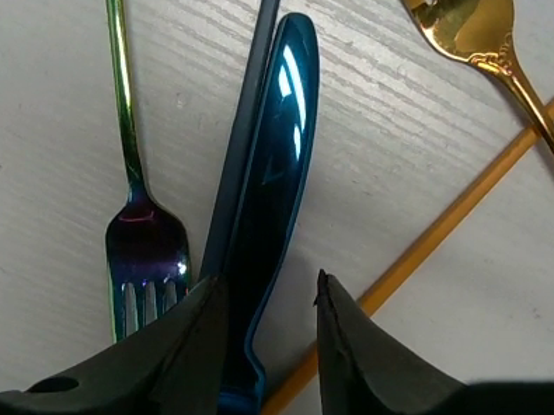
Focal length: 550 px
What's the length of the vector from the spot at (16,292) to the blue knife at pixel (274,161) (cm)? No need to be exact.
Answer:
Looks like 9 cm.
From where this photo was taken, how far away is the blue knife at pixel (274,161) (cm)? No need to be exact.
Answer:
Close to 15 cm.
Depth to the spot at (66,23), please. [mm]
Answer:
The spot at (66,23) sits about 150 mm away.
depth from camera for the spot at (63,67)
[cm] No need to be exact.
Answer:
It's roughly 15 cm from the lens.
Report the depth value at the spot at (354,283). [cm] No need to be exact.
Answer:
Roughly 16 cm.
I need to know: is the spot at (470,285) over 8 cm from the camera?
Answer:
Yes
